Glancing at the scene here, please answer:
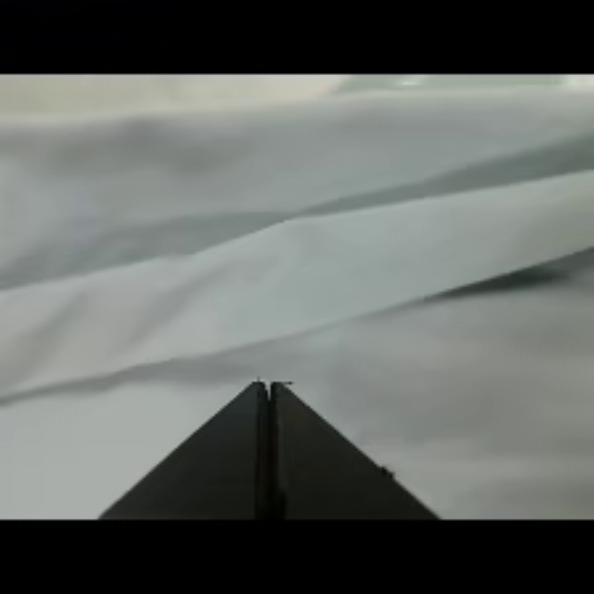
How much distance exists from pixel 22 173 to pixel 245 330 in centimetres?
11.0

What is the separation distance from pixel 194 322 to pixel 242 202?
56mm

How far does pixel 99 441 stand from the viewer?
25.3 centimetres

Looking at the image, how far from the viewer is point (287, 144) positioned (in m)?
0.281

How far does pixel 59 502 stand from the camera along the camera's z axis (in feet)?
0.808

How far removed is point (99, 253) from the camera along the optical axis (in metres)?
0.251

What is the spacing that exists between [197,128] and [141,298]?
0.238 feet

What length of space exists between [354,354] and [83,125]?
15.8 centimetres

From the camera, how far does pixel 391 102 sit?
300 millimetres

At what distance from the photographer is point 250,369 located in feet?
0.937

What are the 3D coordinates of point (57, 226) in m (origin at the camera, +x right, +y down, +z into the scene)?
(-0.083, -0.031, 0.241)

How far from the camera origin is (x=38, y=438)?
0.240 meters

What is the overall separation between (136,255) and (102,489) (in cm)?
9.5

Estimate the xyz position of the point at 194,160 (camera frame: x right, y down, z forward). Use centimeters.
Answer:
(-3.4, -6.1, 26.3)

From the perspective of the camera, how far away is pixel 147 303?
259mm

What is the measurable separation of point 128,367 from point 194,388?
0.102 feet

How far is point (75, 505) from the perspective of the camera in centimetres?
25.0

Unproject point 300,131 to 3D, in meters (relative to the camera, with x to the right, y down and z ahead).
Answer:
(0.011, -0.078, 0.282)
